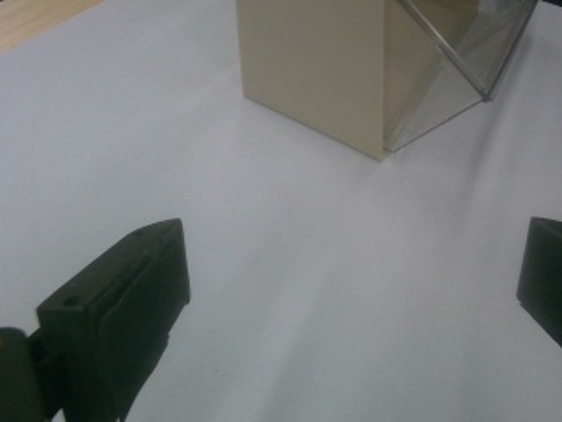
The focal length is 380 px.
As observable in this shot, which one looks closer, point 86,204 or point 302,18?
point 302,18

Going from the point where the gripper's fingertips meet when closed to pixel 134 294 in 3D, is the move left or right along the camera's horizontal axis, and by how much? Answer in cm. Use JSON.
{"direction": "left", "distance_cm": 4.8}

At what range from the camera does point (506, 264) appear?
0.768ft

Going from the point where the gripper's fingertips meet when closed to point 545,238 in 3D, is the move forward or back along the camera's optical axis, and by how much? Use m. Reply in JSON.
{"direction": "back", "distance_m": 0.047}

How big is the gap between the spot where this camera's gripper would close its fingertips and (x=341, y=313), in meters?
0.12

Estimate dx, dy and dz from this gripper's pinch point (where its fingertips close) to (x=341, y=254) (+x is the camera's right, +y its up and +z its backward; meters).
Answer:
(0.018, -0.019, -0.125)

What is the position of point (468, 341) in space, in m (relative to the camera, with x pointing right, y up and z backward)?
(0.106, -0.074, -0.207)

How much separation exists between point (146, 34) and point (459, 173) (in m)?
0.30

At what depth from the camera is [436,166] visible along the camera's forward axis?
278mm

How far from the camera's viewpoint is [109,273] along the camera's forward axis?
0.241 ft

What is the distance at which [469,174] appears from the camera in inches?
10.81

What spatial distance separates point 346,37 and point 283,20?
44 millimetres

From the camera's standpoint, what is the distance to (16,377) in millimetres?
58

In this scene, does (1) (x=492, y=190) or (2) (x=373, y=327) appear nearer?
(2) (x=373, y=327)

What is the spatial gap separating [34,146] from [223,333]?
0.19m

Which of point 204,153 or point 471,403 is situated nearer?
point 471,403

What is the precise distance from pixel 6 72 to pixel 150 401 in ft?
0.93

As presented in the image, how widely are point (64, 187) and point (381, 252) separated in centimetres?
21.1

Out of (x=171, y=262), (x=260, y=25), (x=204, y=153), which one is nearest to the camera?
(x=171, y=262)

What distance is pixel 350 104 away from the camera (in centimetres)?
25.5

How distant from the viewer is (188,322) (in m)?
0.21

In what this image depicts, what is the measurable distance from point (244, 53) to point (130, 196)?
0.13 metres

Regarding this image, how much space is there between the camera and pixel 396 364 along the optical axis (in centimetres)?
20.0

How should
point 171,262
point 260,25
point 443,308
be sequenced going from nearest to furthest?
point 171,262 → point 443,308 → point 260,25

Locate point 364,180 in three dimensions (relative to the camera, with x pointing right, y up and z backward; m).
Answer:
(0.060, 0.022, -0.269)

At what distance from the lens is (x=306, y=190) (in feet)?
0.86

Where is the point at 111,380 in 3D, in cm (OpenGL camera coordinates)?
(-2.9, -2.9, -6.8)
